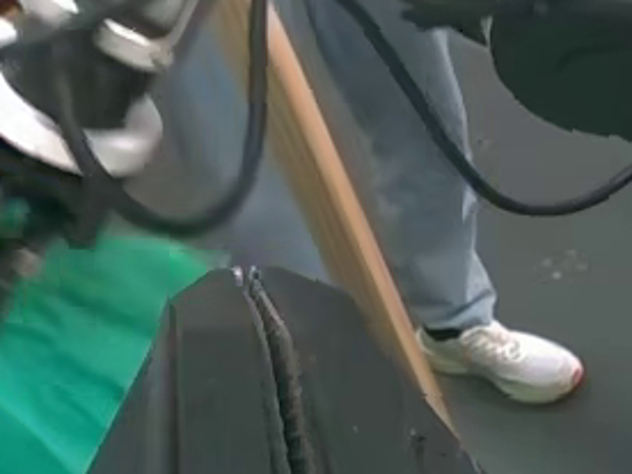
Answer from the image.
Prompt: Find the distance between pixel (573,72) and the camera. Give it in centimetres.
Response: 29.7 cm or so.

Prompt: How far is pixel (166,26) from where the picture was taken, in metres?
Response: It's about 0.260 m away.

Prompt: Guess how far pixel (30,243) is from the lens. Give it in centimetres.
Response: Pixel (30,243) sits about 28.7 cm away.

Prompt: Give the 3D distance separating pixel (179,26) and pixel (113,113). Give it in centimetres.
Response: My estimate is 3.6 cm.

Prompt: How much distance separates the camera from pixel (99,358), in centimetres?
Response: Approximately 35.8 cm.

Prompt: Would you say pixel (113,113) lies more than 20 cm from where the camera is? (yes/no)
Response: Yes.

